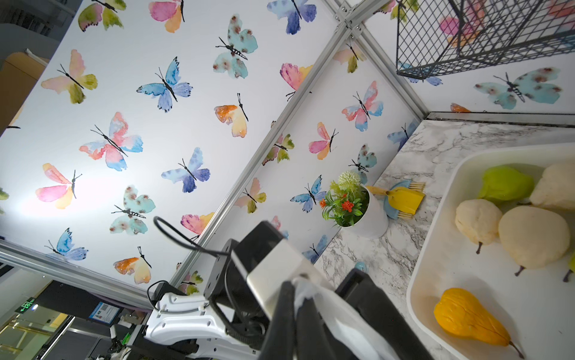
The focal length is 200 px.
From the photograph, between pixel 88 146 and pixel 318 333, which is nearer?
pixel 318 333

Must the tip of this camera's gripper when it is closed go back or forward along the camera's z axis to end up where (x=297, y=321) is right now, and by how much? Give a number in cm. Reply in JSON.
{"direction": "back", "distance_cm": 2.6}

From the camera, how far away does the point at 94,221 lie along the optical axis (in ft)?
1.941

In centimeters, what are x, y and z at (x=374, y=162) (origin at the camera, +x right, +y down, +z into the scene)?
(32.2, -5.7, 75.9)

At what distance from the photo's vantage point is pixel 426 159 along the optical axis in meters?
0.592

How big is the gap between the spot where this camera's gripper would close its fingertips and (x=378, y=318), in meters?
0.071

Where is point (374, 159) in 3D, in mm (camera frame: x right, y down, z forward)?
(321, -69, 754)

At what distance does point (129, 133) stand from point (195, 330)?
545mm

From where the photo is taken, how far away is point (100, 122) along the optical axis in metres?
0.549

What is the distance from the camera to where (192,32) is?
53.9 cm

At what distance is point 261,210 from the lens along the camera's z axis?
2.358 ft

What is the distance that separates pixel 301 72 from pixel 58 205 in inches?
30.64

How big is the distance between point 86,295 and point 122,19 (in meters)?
0.783

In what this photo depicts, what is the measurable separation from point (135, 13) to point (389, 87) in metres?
0.756

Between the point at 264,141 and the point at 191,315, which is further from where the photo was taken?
the point at 264,141

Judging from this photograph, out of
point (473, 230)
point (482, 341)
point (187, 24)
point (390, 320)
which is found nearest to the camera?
point (390, 320)

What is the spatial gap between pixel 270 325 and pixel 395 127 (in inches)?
31.57

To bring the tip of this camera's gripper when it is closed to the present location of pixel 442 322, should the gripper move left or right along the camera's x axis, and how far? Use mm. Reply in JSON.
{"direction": "right", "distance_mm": 258}

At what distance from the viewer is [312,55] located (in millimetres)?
607

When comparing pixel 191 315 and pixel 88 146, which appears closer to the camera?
pixel 191 315

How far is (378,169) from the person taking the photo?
0.770 meters

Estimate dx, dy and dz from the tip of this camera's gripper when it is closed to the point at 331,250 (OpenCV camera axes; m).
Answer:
(0.151, 0.187, 0.618)

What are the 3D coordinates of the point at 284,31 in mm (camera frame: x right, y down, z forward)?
(-14, -394, 575)

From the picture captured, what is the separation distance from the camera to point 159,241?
0.655 m

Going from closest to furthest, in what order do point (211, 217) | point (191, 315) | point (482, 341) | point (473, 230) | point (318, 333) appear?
1. point (318, 333)
2. point (191, 315)
3. point (482, 341)
4. point (473, 230)
5. point (211, 217)

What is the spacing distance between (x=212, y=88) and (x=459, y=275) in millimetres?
726

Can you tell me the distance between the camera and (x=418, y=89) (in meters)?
0.655
